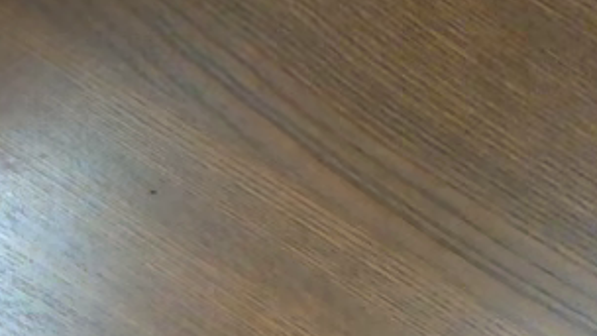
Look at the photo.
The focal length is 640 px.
Is it more than 0.4 m from the camera to the point at (87, 291)?
Nope

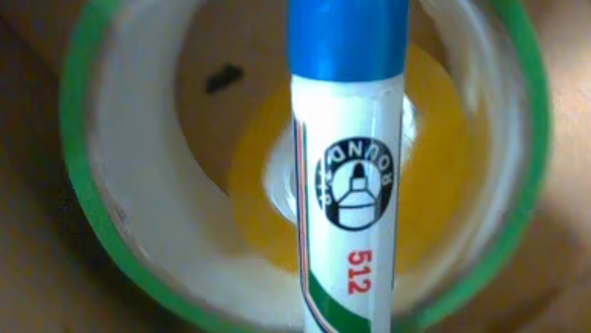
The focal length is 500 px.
Is it more than 0.03 m from the camera to the point at (325, 265)?
Yep

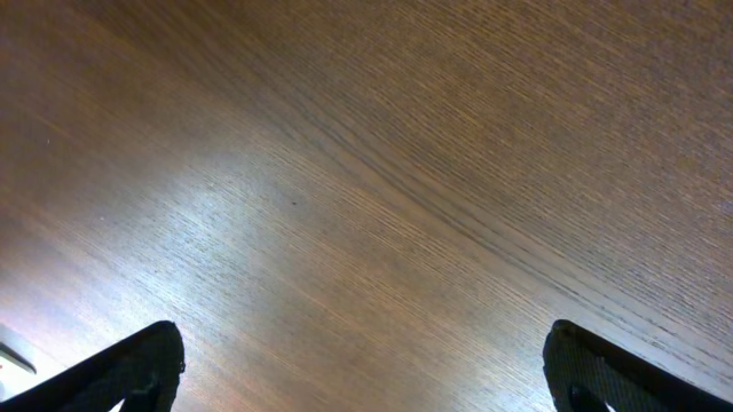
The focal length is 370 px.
Is it more than 0.6 m from the camera to the point at (180, 125)?
Nope

